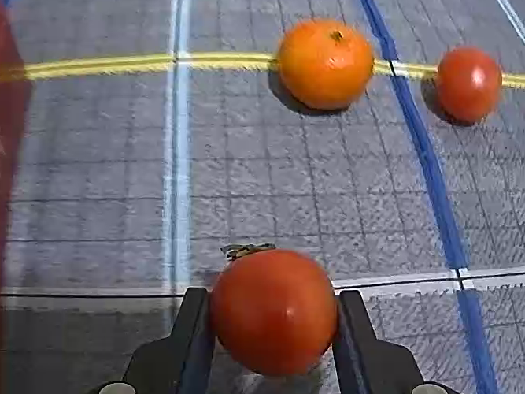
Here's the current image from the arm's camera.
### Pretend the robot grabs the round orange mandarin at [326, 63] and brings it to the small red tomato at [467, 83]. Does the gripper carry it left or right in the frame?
right

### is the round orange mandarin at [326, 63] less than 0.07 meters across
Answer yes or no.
Yes

